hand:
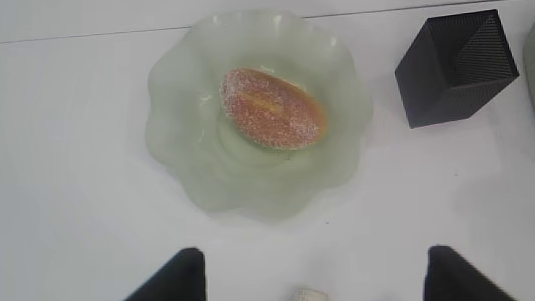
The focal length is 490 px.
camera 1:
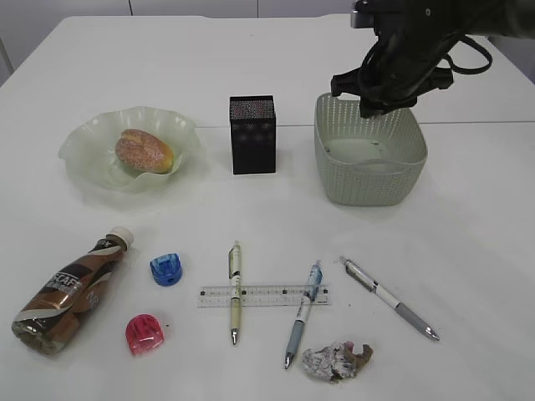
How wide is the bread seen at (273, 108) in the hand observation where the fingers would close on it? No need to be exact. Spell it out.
Three inches
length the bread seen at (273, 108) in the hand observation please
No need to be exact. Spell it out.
Four inches
